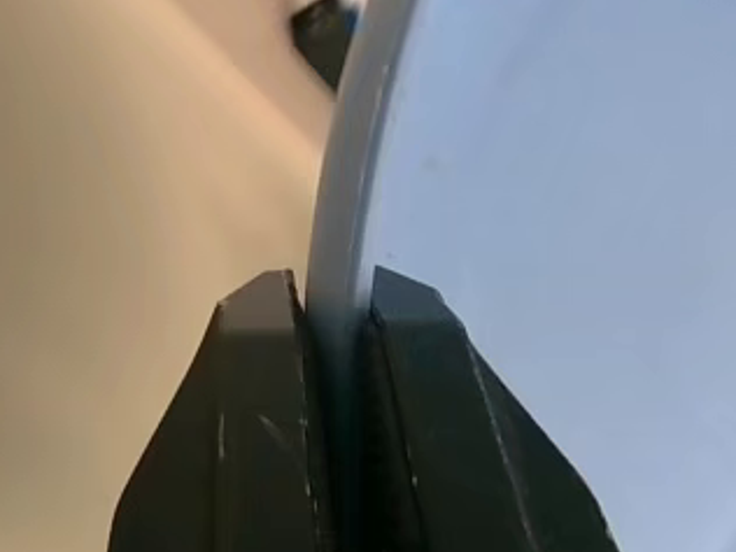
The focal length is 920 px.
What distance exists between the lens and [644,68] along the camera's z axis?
0.453ft

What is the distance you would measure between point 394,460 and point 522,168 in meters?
0.064

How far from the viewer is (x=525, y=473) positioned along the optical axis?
0.071m

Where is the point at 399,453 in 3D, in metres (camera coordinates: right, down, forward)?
(0.002, 0.013, 0.070)

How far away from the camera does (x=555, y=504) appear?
70mm

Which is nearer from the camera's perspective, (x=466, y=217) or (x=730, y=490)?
(x=466, y=217)

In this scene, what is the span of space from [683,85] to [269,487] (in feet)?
0.346

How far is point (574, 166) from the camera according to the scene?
0.131 meters

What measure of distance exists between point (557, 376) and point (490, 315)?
0.68 inches

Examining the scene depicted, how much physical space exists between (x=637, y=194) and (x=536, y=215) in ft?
0.072

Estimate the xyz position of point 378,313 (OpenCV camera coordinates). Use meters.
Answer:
(0.001, 0.003, 0.082)

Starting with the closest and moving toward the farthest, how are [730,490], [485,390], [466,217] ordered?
[485,390] < [466,217] < [730,490]

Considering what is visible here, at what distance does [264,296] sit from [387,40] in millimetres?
26

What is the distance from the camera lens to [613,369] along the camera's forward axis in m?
0.144

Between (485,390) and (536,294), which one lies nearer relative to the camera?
(485,390)

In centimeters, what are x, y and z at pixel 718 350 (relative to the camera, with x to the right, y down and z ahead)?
(5.8, 1.2, 16.5)

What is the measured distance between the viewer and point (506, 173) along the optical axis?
123 millimetres

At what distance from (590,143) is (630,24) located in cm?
1.9

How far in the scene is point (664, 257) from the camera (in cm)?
14.8

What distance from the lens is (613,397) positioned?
0.145m

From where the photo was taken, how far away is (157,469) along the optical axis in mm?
67

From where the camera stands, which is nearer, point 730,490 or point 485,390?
point 485,390

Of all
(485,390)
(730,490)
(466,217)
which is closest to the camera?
(485,390)
